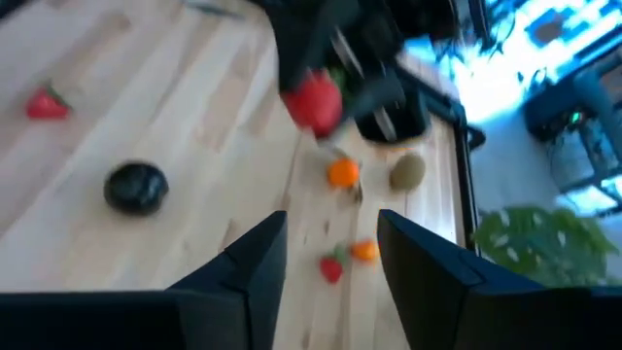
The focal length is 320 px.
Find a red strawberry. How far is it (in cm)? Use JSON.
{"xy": [331, 268], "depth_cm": 39.0}
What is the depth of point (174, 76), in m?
0.430
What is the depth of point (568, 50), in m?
3.132
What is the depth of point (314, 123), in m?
0.170
